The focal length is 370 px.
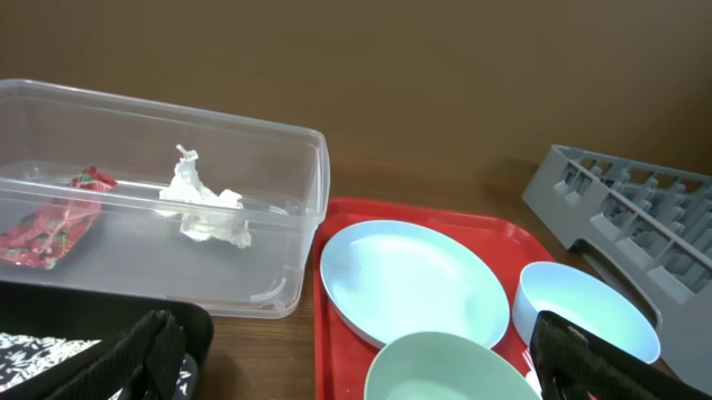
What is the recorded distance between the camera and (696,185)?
0.65 m

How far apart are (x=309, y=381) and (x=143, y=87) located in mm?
488

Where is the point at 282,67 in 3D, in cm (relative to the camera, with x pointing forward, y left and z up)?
(53.7, 10.8, 19.5)

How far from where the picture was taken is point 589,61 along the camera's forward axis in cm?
57.7

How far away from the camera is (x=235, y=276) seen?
13.15 inches

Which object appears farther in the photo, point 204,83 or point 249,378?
point 204,83

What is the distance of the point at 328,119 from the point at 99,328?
1.387 feet

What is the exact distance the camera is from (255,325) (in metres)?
0.29

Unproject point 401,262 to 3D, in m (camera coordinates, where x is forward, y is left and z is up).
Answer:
(0.401, -0.050, -0.068)

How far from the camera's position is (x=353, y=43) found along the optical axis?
52.9cm

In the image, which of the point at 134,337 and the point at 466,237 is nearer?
the point at 134,337

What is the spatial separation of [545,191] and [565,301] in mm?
244

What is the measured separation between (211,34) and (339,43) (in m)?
0.18

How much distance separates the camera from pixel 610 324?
0.35 metres

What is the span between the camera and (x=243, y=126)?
0.39 metres

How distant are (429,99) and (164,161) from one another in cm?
39.4

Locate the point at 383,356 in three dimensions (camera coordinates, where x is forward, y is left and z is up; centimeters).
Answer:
(23.9, -1.8, -10.3)

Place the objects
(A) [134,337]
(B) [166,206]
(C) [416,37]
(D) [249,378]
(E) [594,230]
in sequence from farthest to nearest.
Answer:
(C) [416,37], (E) [594,230], (D) [249,378], (B) [166,206], (A) [134,337]

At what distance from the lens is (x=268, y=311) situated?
0.988ft

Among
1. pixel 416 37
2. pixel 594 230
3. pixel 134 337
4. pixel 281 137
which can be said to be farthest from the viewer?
pixel 416 37

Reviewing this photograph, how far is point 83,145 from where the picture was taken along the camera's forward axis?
38.7 centimetres

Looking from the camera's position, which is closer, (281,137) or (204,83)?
(281,137)

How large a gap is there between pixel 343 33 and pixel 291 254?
34.1cm
